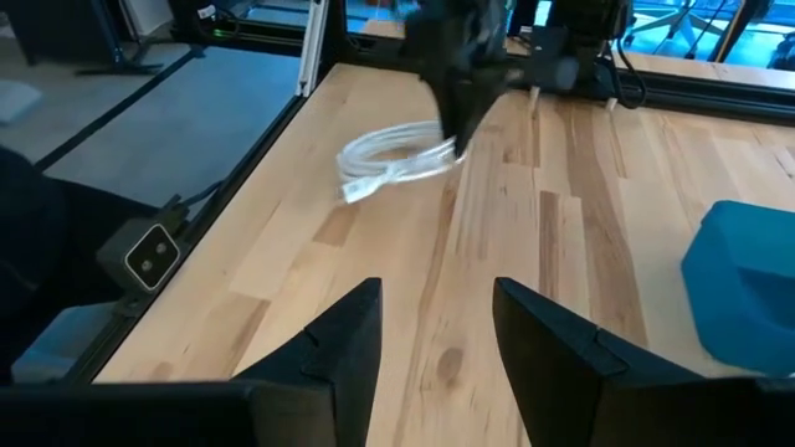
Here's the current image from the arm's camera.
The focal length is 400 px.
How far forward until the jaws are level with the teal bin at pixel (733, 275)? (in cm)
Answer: 16.9 cm
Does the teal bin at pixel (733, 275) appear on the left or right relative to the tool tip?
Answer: right
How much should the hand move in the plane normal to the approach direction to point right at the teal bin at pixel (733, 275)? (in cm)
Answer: 23.3 cm to the right, 8.4 cm down
